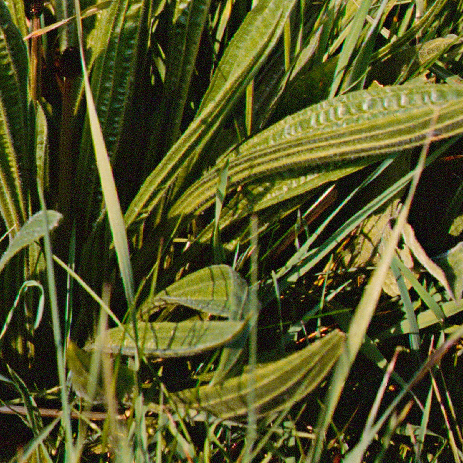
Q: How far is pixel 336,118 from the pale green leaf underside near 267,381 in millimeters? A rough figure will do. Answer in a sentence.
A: The direct distance between pixel 336,118 and the pale green leaf underside near 267,381 works out to 101 millimetres.
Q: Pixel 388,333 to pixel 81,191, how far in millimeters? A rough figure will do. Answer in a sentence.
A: Measured point to point, pixel 388,333 and pixel 81,191 are 126 millimetres apart.
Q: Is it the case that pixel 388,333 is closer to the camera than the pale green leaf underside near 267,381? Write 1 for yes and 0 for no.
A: 0
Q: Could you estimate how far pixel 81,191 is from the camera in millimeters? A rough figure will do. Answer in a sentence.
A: Pixel 81,191 is at a depth of 572 millimetres.
